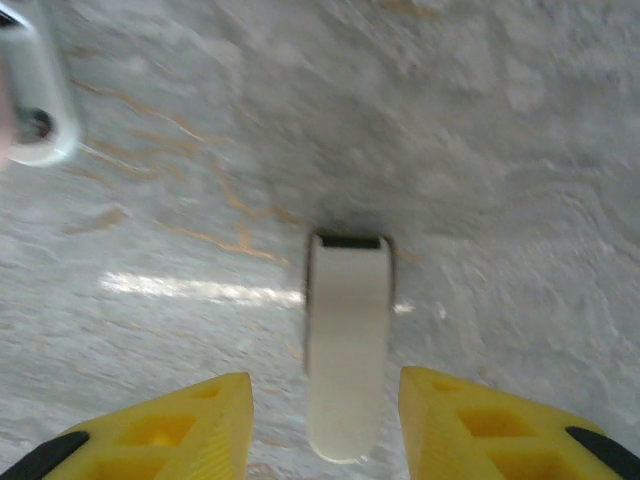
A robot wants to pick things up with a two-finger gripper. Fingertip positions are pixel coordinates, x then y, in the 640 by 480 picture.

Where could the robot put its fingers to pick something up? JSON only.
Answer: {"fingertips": [[280, 317], [410, 323]]}

